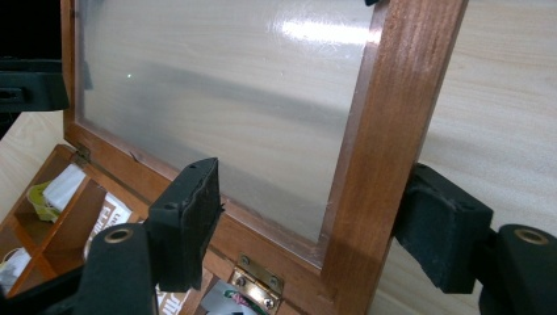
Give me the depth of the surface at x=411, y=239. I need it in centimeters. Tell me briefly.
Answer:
Estimated at 8.0 cm.
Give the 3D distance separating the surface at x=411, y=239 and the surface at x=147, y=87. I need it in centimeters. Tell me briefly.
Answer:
Roughly 29.4 cm.
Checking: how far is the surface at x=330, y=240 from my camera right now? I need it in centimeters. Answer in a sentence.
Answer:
The surface at x=330, y=240 sits about 8.6 cm away.
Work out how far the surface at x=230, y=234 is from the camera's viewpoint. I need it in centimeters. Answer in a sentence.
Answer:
It's roughly 13.1 cm from the lens.
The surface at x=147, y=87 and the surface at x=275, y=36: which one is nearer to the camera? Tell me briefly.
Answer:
The surface at x=275, y=36, by the look of it.
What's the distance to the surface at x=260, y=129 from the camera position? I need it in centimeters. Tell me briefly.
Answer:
Estimated at 21.5 cm.
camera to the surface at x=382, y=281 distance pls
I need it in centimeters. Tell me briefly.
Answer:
Maybe 14.5 cm.
